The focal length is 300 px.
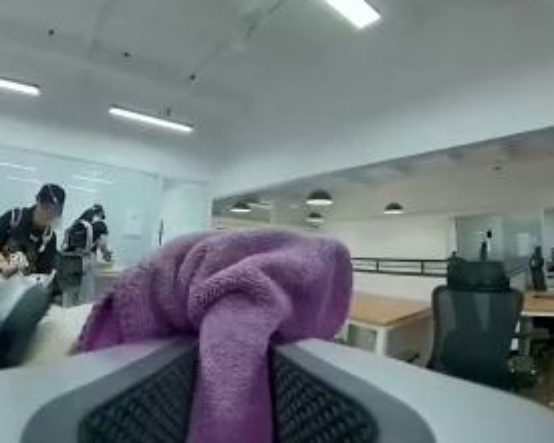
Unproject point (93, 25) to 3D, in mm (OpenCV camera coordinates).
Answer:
(-2036, -2195, 2618)

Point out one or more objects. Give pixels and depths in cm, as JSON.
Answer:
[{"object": "cloth", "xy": [222, 367], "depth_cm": 8.7}]

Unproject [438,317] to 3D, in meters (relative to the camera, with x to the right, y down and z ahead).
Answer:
(0.969, 0.584, 1.739)

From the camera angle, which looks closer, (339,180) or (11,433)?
(11,433)

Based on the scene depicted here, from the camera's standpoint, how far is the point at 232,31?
292.7 cm

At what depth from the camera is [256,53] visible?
3.300 metres

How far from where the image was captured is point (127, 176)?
4.686 metres

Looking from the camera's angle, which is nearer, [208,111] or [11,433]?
[11,433]

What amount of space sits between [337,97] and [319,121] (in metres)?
0.397

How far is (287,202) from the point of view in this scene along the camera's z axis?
461.9cm

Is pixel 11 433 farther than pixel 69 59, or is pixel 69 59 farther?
pixel 69 59

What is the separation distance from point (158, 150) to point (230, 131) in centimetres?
137.2

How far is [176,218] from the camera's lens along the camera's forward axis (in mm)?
5243

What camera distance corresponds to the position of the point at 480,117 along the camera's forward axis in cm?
241.2

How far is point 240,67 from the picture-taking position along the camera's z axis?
3559 millimetres

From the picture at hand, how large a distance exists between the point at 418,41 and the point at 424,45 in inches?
3.44

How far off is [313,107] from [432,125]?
1.716 metres

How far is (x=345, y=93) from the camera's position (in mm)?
3616
